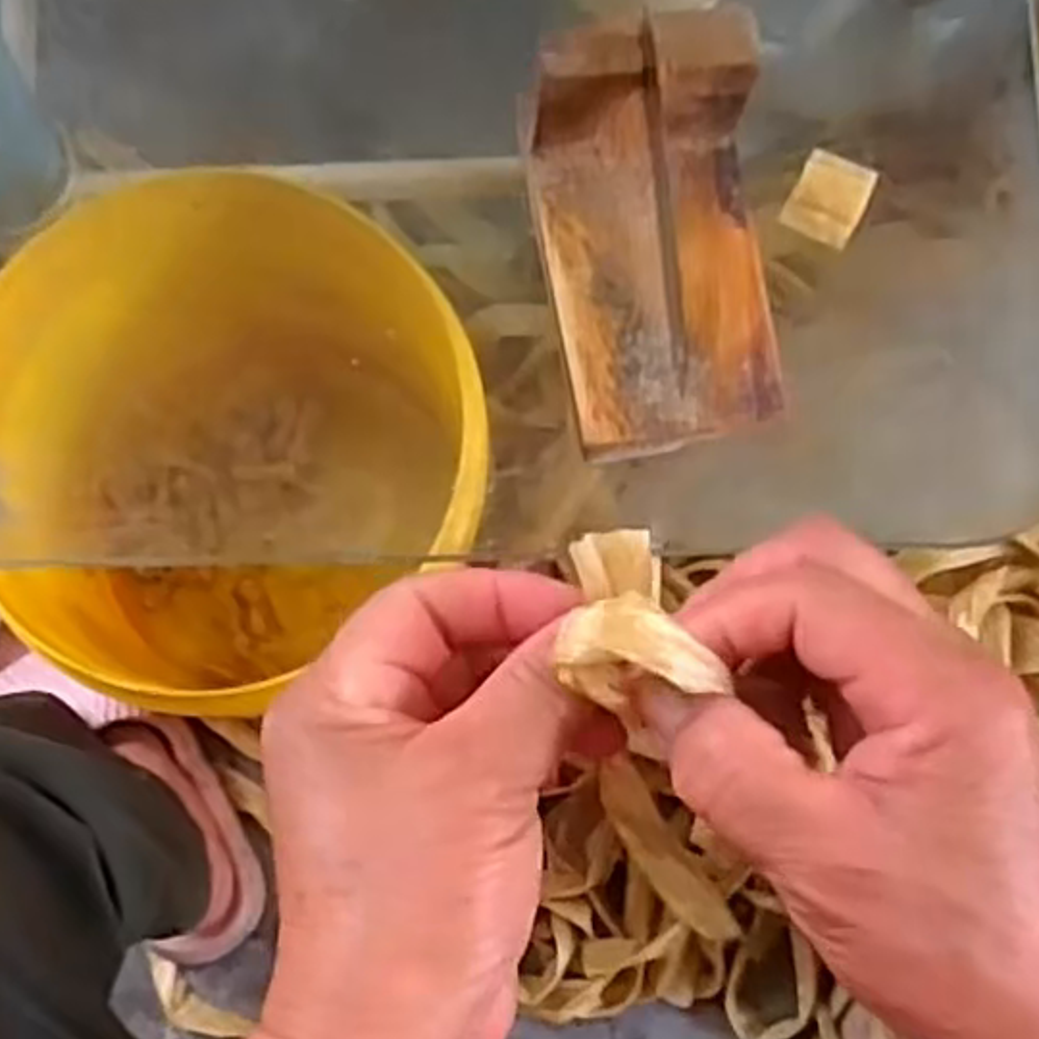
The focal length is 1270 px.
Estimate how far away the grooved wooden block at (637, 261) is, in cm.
35.6
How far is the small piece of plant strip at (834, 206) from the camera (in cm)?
39.9
